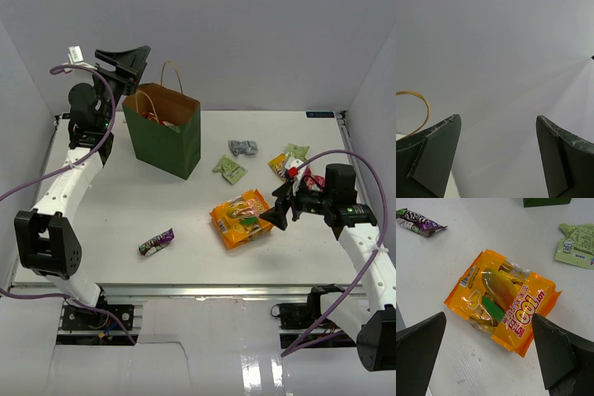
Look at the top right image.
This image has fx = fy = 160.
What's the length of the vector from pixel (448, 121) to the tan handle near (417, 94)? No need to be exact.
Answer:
471 millimetres
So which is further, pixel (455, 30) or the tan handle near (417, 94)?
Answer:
The tan handle near (417, 94)
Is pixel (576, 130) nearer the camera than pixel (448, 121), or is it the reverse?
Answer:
Pixel (448, 121)
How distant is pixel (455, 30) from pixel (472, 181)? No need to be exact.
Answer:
741 millimetres
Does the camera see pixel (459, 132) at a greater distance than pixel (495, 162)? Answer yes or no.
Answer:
No
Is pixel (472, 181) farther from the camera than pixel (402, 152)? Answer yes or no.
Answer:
Yes
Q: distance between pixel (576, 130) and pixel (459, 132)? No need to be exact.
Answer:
764 millimetres
